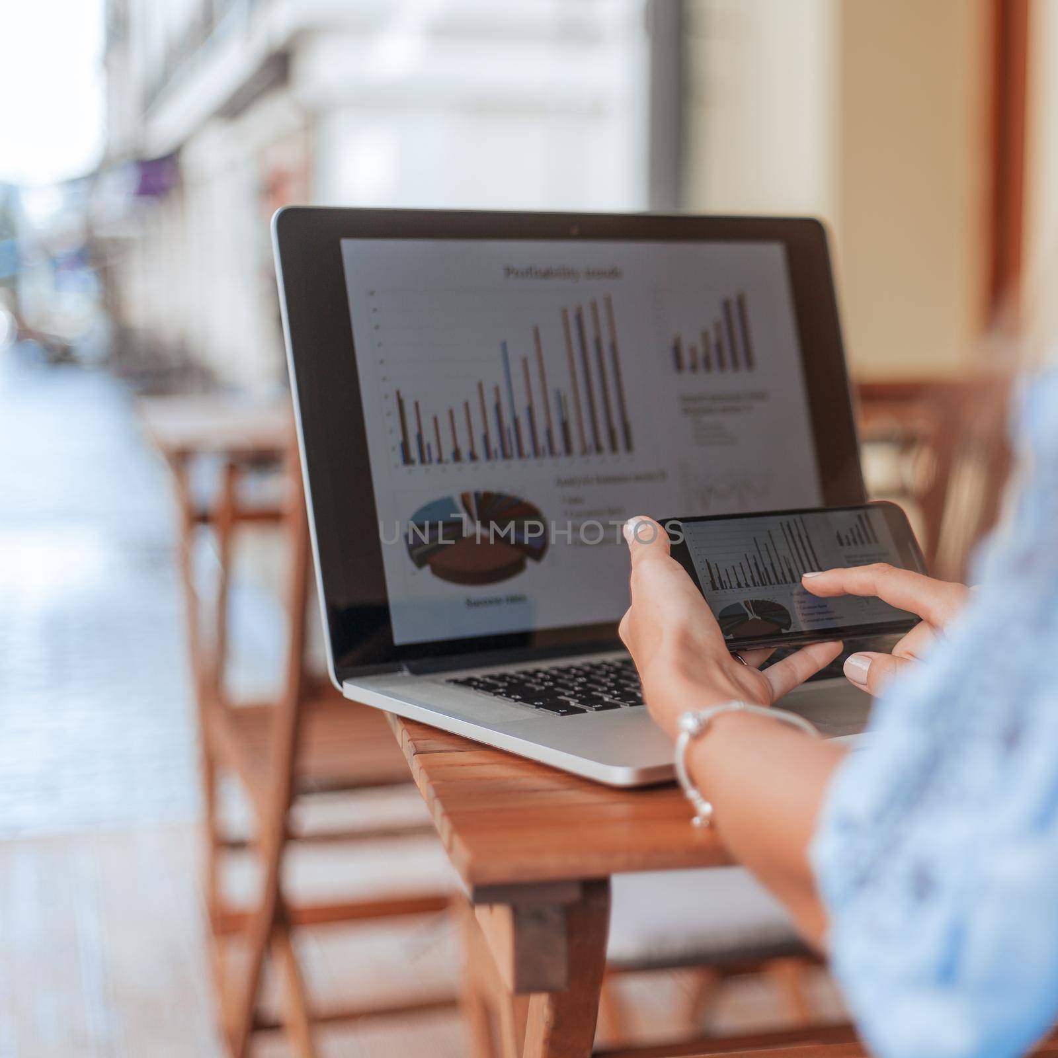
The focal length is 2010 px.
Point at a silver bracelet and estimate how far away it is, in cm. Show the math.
Location: (699, 727)
Edge pixels: (677, 779), (767, 707)
Span in the image = √((767 − 677)² + (779 − 707)²) = 115 px
Actual span ≈ 5.1 cm
Depth = focal length × actual span / span in the image = 2010 × 5.1 / 115 = 89.1 cm
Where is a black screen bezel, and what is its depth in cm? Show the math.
Location: (349, 435)
Edge pixels: (303, 452), (832, 291)
Span in the image = √((832 − 303)² + (452 − 291)²) = 553 px
Actual span ≈ 31.9 cm
Depth = focal length × actual span / span in the image = 2010 × 31.9 / 553 = 115.9 cm
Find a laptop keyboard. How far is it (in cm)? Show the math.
Location: (604, 682)
Edge pixels: (446, 682), (893, 640)
Span in the image = √((893 − 446)² + (682 − 640)²) = 449 px
Actual span ≈ 24.8 cm
Depth = focal length × actual span / span in the image = 2010 × 24.8 / 449 = 111.0 cm
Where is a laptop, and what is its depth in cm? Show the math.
Location: (544, 449)
Edge pixels: (336, 686), (751, 220)
Span in the image = √((751 − 336)² + (686 − 220)²) = 624 px
Actual span ≈ 37.0 cm
Depth = focal length × actual span / span in the image = 2010 × 37.0 / 624 = 119.2 cm
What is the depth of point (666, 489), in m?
1.24
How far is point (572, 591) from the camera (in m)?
1.20
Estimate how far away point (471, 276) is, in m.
1.20
